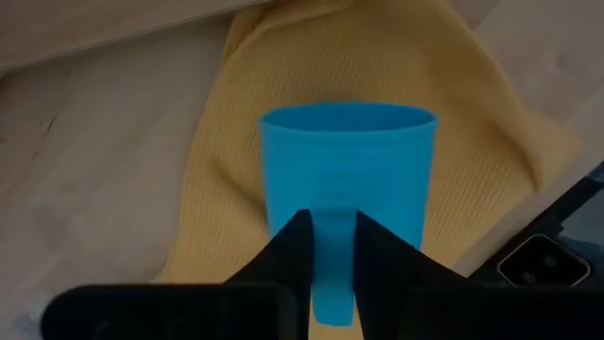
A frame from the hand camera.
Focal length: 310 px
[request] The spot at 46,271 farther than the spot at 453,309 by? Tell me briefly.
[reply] Around 0.167 meters deeper.
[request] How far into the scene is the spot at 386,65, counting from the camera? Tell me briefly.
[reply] 0.173 meters from the camera.
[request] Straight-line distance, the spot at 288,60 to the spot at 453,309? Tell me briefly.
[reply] Best guess: 0.153 meters.
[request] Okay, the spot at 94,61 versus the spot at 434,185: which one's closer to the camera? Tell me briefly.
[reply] The spot at 94,61.
